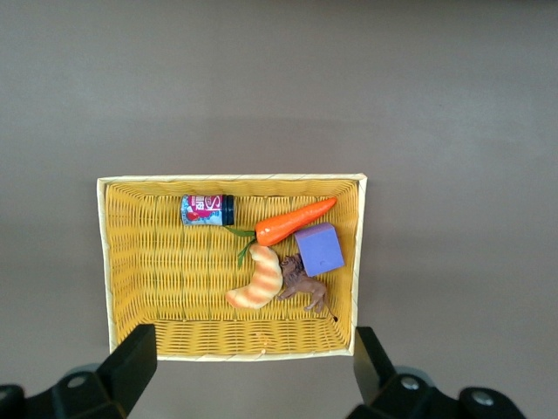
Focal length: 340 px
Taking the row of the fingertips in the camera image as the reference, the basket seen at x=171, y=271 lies above it.
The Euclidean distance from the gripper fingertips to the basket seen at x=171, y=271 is 44 cm.
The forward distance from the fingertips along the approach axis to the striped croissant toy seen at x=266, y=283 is 37 cm.
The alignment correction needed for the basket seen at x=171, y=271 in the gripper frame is 17 cm left and 9 cm down.
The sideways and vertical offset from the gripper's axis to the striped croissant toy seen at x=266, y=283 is 1 cm left and 10 cm down.
